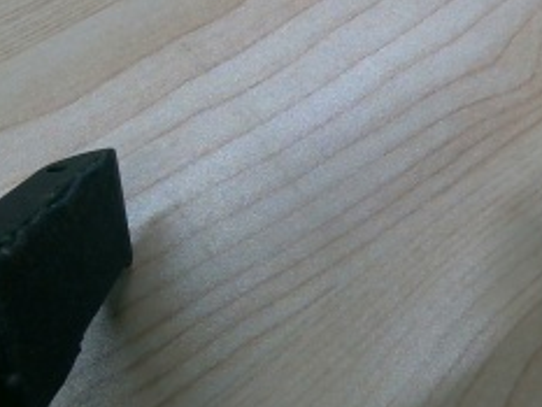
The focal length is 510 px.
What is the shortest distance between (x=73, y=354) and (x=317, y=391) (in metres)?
0.042

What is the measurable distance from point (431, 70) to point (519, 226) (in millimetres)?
42

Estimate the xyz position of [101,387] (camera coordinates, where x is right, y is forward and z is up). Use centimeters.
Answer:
(-3.0, 9.6, -3.3)

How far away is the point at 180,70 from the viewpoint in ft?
0.394

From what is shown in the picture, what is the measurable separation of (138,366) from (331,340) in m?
0.036

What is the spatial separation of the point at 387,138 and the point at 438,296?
36 mm

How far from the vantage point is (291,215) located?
105 mm

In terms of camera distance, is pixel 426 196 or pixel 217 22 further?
pixel 217 22

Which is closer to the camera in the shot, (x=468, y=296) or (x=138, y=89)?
(x=468, y=296)

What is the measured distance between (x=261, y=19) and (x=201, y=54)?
0.018 m

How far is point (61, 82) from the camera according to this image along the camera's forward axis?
4.77 inches

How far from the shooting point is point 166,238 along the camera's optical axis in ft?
0.345

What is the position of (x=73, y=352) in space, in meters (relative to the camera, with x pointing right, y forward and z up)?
(-0.028, 0.075, -0.021)

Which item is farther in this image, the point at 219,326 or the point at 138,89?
the point at 138,89

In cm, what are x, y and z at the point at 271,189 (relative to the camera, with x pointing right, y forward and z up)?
(0.0, 10.8, 0.3)

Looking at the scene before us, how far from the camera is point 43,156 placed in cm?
11.4

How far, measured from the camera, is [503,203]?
103 mm

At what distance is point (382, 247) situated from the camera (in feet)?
0.332

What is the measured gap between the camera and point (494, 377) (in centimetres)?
9.0

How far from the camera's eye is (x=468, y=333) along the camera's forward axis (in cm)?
9.4

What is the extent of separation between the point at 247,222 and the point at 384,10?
6.5 cm
